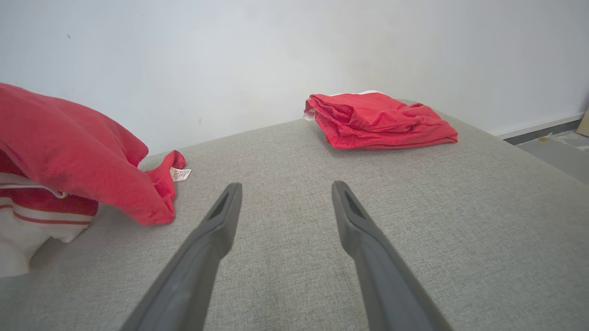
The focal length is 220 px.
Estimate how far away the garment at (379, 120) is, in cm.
28.1
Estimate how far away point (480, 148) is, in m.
0.275
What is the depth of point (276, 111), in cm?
59.1
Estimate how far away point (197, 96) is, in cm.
54.1
